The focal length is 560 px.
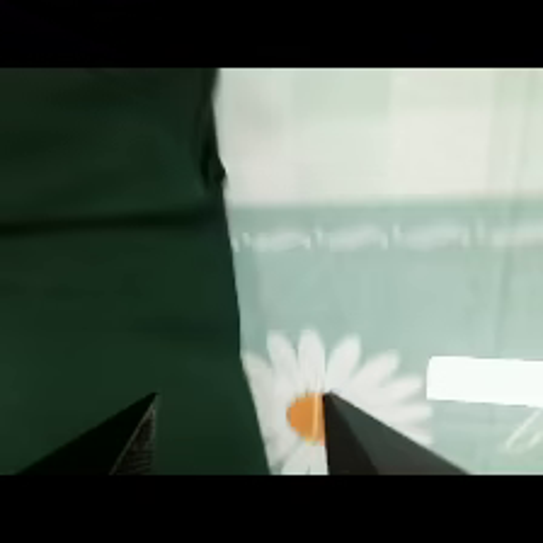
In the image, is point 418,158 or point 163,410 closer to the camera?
point 418,158

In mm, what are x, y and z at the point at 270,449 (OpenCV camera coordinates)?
(22, 93, 350)

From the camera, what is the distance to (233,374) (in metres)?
0.321

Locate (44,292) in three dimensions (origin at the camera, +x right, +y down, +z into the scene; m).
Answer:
(-0.110, -0.006, 0.322)

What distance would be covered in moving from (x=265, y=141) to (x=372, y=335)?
115 millimetres

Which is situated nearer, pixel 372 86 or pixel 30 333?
pixel 372 86

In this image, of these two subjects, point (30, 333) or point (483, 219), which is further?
point (30, 333)

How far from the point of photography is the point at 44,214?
298mm

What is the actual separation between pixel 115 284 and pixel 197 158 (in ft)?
0.288

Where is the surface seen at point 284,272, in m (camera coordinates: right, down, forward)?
(0.025, -0.015, 0.286)

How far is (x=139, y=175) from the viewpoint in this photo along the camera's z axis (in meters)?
0.273

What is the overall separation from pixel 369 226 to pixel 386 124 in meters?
0.047

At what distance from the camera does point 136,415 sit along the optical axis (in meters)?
0.171

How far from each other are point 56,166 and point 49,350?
11.4cm

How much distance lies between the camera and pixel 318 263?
0.915 feet

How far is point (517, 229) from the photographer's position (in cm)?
24.8

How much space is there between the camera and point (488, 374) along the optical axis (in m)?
0.287

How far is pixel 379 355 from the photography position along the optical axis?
0.298 meters

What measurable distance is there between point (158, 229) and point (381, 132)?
4.67 inches

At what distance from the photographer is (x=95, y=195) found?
0.285 meters

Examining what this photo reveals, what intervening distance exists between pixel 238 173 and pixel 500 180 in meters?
0.116
